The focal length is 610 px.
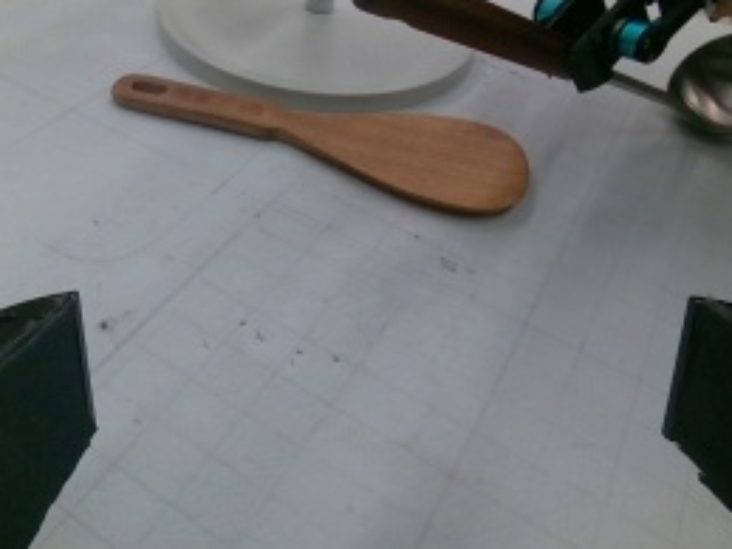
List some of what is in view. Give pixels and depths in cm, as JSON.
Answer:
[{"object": "spatula", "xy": [382, 151], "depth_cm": 31.1}]

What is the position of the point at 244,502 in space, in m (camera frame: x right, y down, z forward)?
(-0.038, 0.071, 0.188)

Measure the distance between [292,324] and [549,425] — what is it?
10.2 centimetres

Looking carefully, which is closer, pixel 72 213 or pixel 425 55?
pixel 72 213

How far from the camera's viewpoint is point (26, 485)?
0.072 meters

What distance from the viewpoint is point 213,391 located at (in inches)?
8.35

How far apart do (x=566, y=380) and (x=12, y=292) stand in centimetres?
21.7

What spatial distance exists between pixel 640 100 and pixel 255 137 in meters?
0.249

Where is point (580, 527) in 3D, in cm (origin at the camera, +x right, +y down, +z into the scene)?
(6.9, 8.1, 20.1)

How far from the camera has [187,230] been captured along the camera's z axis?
0.867ft

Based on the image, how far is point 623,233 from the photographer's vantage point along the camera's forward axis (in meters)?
0.309

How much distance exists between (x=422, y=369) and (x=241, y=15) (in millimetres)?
266

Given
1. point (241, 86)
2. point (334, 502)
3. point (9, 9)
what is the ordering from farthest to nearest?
point (9, 9)
point (241, 86)
point (334, 502)

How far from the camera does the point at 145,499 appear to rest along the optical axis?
0.183 meters

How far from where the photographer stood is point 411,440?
0.212m

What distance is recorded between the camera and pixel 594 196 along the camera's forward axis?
32.6 cm

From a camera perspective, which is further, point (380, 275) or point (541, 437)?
point (380, 275)

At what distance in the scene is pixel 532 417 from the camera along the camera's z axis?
0.227 m
